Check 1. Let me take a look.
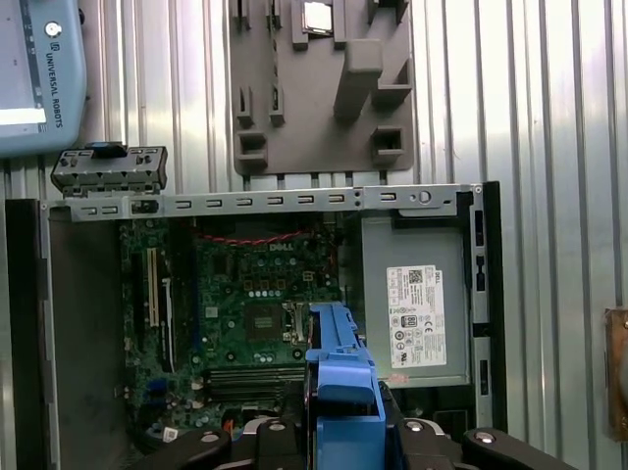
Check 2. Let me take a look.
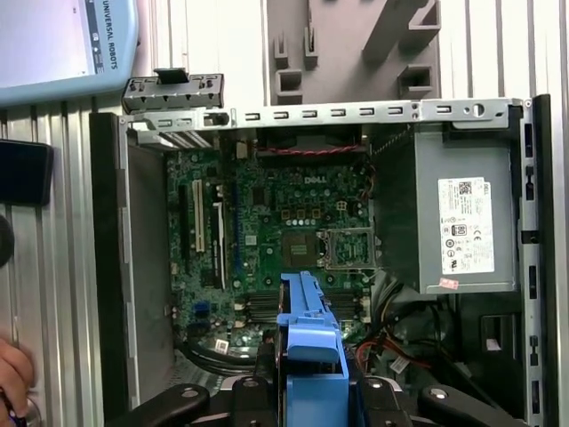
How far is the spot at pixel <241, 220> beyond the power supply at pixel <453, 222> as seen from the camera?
5.6 in.
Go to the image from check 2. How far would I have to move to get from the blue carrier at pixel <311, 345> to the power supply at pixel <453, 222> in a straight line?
8.4 in.
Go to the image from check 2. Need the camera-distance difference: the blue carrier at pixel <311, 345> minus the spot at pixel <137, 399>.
-6.4 in.
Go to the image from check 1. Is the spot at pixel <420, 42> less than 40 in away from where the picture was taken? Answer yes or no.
Yes.
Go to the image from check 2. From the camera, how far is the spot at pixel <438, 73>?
17.3 in.
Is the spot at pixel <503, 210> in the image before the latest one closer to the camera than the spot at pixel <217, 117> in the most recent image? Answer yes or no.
No.
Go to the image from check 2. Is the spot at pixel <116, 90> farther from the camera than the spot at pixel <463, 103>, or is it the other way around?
The spot at pixel <116, 90>.
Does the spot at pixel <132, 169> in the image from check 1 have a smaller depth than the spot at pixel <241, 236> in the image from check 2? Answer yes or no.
Yes.
